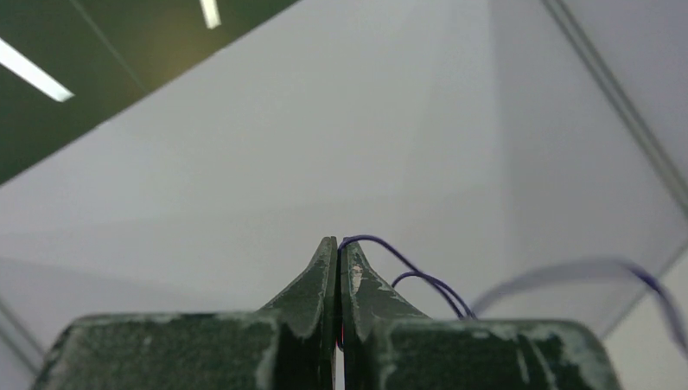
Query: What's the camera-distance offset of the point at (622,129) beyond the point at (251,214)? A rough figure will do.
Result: 176 millimeters
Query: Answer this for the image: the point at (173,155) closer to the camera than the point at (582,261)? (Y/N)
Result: Y
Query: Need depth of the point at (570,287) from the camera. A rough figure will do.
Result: 802 millimeters
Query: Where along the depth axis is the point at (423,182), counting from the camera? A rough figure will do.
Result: 756 millimeters
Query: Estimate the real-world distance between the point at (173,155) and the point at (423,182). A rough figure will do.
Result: 476 millimeters
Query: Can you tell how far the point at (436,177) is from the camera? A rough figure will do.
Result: 762 millimeters
